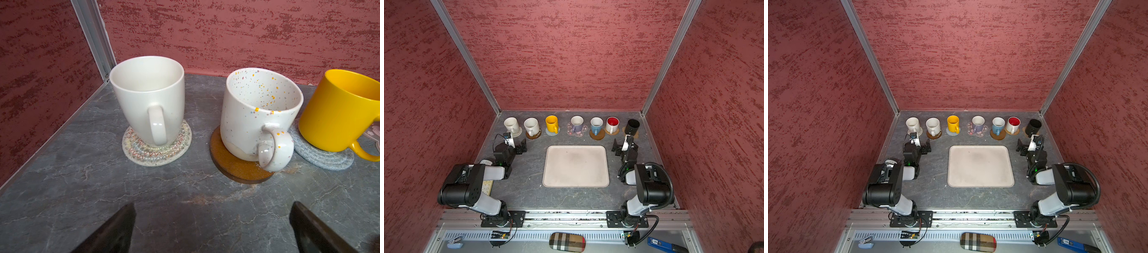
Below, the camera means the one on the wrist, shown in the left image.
Do you know how far the fingertips are from the brown disc located at (234, 167)? Report lengths in mm. Digits only.
=> 126
The white cup located at (150, 96) - up or down from the gripper axis in the wrist image?
=> up
How far would my fingertips travel in a straight line to get to the grey woven round located at (324, 157)? Report lengths in mm. Digits only.
=> 234
Lateral shift needed to align the end effector with the beige woven round located at (157, 152)? Report lengths in mm.
=> left 80
Which way is the white cup located at (150, 96) from the gripper, left or right?
=> left
how far forward must the claw go to be level with the white cup located at (150, 96)
Report lengths in mm. Digits only.
=> 90
